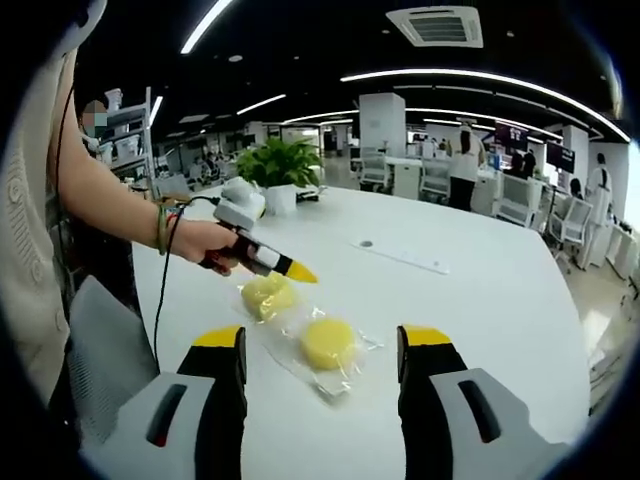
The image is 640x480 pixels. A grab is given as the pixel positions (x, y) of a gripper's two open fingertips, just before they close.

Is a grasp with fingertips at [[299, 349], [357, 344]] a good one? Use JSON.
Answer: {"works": true}

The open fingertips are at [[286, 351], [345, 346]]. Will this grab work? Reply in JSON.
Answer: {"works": false, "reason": "finger_hits_object"}

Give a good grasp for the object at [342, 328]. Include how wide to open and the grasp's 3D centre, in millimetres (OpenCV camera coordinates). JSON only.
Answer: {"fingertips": [[299, 347], [357, 344]], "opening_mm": 90, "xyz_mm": [12, 168, 292]}

